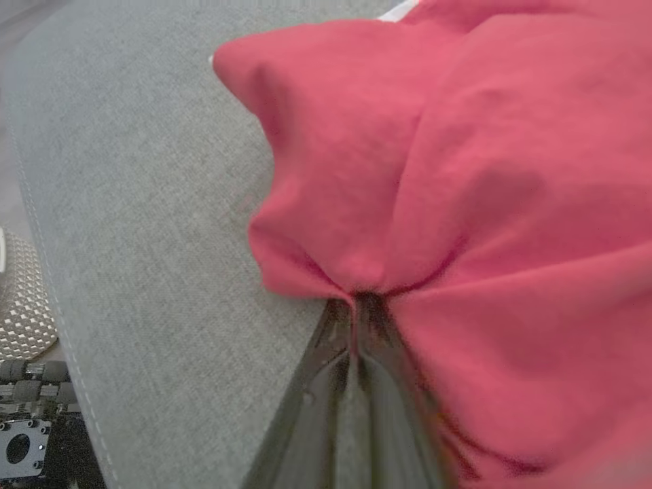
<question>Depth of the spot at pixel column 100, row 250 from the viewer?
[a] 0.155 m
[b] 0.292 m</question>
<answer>[a] 0.155 m</answer>
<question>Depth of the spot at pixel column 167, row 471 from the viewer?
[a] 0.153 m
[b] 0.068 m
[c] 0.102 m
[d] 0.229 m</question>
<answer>[c] 0.102 m</answer>
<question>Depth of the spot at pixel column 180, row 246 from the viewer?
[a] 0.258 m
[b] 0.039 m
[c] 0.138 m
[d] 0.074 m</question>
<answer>[c] 0.138 m</answer>
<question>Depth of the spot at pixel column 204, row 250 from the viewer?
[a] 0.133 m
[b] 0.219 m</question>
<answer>[a] 0.133 m</answer>
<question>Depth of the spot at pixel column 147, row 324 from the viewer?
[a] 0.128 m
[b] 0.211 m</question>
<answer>[a] 0.128 m</answer>
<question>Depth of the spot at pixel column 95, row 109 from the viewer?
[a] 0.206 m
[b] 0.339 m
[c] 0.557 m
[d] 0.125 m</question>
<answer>[a] 0.206 m</answer>
